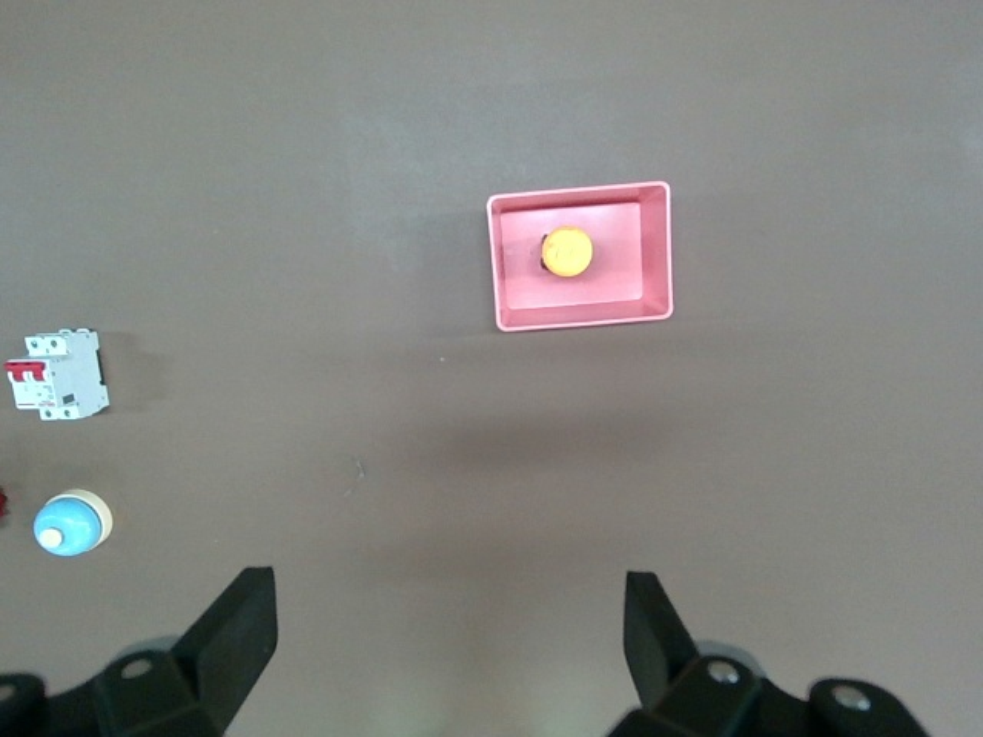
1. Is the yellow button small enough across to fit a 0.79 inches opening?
no
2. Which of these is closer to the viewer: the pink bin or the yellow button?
the yellow button
